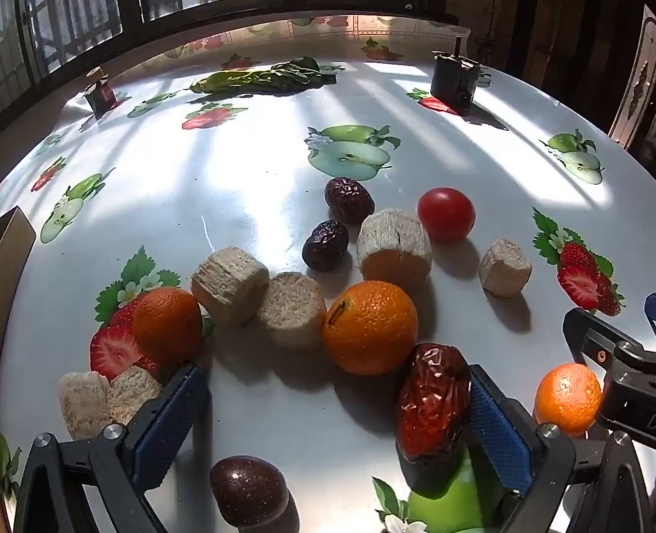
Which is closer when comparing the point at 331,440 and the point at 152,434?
the point at 152,434

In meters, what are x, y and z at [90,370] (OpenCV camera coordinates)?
(-0.122, 0.051, 0.108)

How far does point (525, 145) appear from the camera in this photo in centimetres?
24.6

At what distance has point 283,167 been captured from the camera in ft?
0.663

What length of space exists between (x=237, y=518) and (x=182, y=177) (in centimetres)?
21.9

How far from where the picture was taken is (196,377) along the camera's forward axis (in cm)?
10.0

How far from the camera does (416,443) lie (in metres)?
0.080

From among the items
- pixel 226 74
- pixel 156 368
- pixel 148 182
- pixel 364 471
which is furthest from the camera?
pixel 226 74

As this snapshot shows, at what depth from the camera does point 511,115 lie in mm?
301

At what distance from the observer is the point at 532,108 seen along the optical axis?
299mm

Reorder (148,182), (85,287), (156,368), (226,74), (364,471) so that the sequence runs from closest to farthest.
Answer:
(364,471) → (156,368) → (85,287) → (148,182) → (226,74)

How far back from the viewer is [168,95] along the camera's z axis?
0.371m

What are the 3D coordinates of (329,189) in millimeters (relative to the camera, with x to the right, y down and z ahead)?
(1, -43, 162)

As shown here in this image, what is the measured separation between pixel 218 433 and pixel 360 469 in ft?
0.183

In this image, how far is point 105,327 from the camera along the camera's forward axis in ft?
0.405

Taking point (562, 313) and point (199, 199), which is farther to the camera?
point (199, 199)

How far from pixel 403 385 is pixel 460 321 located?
0.050 meters

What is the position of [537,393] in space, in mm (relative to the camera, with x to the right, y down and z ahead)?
(87, 51, 92)

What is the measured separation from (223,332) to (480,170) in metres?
0.213

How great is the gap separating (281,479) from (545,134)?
415mm

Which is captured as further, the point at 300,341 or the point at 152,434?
the point at 300,341

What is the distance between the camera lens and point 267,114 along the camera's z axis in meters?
0.267

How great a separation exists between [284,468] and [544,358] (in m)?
0.127
